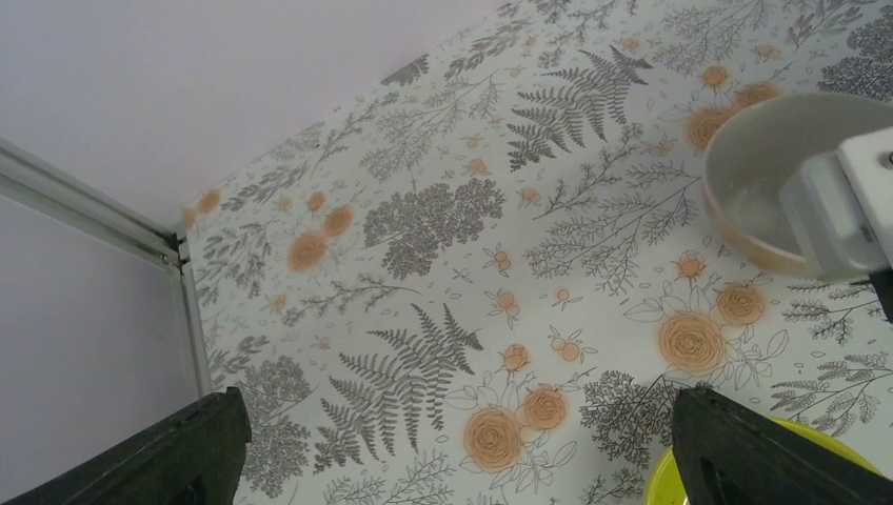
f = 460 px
### Seen through the back of a slide of this image, which side holds the lime-yellow bowl at [665, 481], left or right?
left

### If the camera pans left, does the lime-yellow bowl at [665, 481] leave the frame later or earlier than whatever is at the centre right now?
earlier

